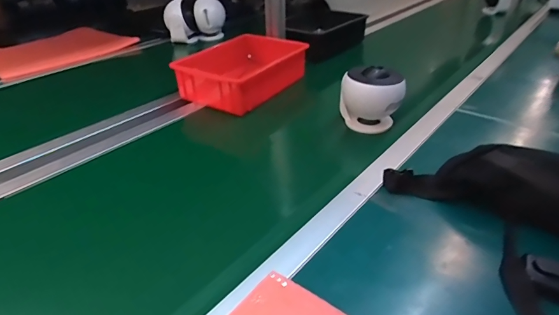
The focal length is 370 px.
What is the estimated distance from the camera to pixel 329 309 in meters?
0.389

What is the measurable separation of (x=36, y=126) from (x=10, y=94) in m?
0.141

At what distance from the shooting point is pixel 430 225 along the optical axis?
522 mm

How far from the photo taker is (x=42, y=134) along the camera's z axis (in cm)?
144.0

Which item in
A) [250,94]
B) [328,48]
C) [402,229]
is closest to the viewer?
[402,229]

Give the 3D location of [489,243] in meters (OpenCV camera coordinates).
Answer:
(0.285, 0.117, 0.510)

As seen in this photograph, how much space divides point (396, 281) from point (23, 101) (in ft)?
4.804

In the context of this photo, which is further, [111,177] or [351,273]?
[111,177]

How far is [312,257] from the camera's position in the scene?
1.507ft

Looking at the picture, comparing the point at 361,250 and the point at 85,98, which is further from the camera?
the point at 85,98

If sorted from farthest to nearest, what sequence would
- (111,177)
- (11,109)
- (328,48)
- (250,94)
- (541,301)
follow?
(11,109) → (328,48) → (111,177) → (250,94) → (541,301)

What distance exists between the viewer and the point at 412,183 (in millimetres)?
565

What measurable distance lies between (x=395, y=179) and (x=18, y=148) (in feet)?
4.819

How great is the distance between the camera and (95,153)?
2.709 ft

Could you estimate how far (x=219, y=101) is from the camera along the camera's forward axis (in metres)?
0.815

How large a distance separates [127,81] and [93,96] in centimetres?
14.2

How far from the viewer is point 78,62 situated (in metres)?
1.164

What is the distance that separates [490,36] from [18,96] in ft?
6.654

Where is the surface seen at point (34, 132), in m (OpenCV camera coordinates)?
(-0.932, -0.093, 1.424)

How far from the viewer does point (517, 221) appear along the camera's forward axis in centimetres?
50.4

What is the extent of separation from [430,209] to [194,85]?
1.810ft

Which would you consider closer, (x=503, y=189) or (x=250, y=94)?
(x=503, y=189)

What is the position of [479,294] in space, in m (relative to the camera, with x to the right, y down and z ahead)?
(0.223, 0.153, 0.417)
